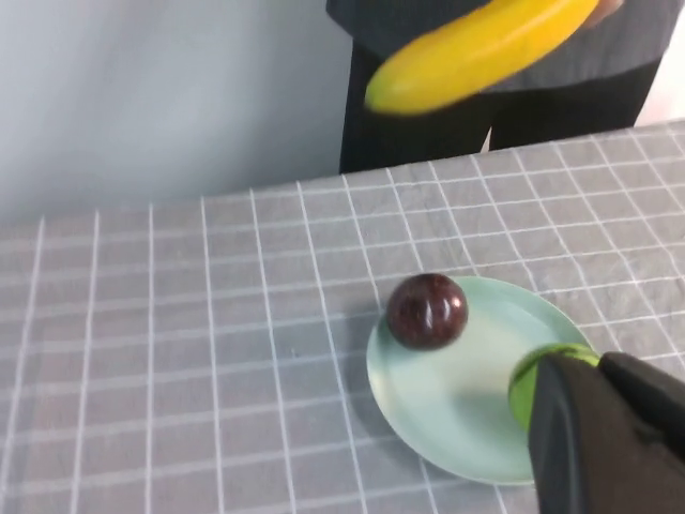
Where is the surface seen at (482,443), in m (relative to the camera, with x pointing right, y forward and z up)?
(0.108, 0.491, -0.130)

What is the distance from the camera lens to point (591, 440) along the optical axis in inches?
3.21

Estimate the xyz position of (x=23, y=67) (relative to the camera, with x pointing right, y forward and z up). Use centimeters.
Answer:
(-38.1, 79.1, 24.6)

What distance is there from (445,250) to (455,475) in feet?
0.744

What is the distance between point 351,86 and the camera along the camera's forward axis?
0.794 m

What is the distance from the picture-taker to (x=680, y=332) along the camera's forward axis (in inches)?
22.71

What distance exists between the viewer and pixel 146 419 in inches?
19.51

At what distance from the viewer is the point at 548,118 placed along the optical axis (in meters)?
0.756

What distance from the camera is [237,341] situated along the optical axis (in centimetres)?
54.6

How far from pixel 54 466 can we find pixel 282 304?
0.216 m

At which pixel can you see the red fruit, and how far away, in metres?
(427, 311), 0.511 metres

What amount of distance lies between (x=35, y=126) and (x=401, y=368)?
2.006 ft

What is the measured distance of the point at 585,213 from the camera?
0.669 meters

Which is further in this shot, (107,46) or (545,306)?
(107,46)

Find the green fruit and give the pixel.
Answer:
(527, 377)

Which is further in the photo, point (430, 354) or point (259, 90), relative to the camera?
point (259, 90)

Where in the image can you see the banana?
(476,55)

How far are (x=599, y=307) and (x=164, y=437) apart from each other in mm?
390

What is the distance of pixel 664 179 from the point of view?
2.326 feet
